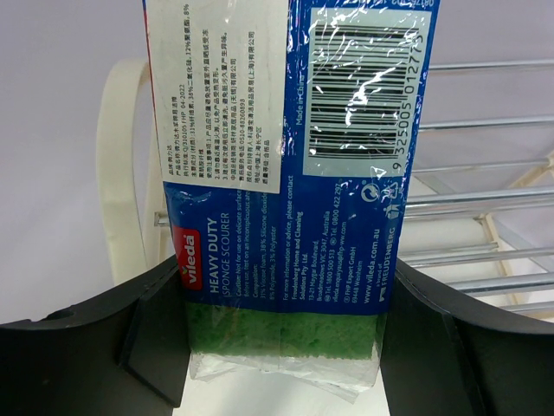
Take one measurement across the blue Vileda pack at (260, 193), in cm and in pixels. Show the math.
Actual span ≈ 7.1 cm
Endpoints: (165, 193), (407, 193)
Span in pixels = 407 − 165 = 242 px
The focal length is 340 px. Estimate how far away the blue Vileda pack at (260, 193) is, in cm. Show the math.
Distance = focal length × actual span ÷ span in pixels = 340 × 7.1 ÷ 242 = 10.0 cm
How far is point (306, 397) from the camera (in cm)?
48.1
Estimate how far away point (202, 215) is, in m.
0.103
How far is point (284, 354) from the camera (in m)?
0.125
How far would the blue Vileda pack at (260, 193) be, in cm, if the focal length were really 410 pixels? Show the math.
Distance = focal length × actual span ÷ span in pixels = 410 × 7.1 ÷ 242 = 12.0 cm
